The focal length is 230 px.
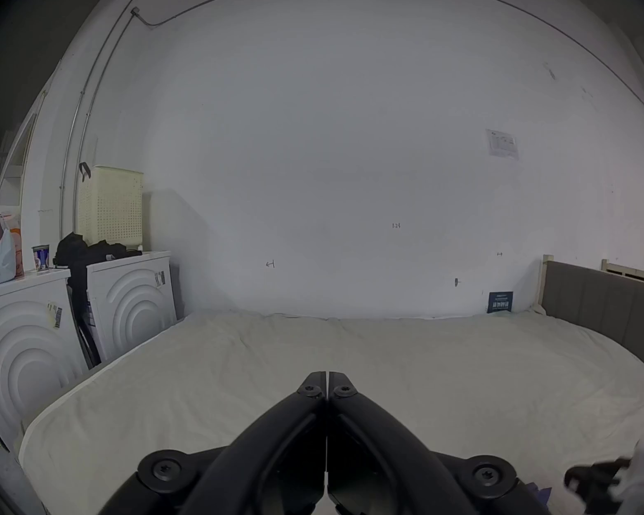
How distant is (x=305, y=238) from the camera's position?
1.182 metres

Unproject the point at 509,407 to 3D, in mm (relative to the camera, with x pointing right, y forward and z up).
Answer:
(466, 378, -368)

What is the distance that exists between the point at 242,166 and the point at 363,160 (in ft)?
2.106

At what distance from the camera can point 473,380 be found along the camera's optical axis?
522 mm

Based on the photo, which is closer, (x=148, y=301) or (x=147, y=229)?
(x=148, y=301)

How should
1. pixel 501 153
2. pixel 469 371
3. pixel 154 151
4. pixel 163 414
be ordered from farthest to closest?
pixel 154 151
pixel 501 153
pixel 469 371
pixel 163 414

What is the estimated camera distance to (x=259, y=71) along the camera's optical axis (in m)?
1.111

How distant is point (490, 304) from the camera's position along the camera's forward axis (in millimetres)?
1083

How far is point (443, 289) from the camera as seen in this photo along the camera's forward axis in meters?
1.116

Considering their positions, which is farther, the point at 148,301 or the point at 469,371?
the point at 148,301

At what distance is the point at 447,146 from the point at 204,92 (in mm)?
1507

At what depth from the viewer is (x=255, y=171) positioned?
1.181 metres

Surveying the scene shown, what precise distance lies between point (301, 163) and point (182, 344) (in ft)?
3.265

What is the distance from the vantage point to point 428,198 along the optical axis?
1.089m

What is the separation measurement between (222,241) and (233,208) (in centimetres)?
19.5

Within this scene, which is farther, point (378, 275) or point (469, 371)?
point (378, 275)

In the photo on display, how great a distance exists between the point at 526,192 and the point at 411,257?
2.796 feet

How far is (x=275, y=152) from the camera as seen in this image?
3.797 ft

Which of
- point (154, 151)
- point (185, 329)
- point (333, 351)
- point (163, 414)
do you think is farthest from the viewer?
point (154, 151)

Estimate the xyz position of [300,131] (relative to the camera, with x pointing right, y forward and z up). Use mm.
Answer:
(-114, 1129, 666)

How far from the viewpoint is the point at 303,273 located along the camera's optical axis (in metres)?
1.198

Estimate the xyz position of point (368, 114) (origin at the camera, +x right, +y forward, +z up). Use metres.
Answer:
(0.235, 1.078, 0.752)
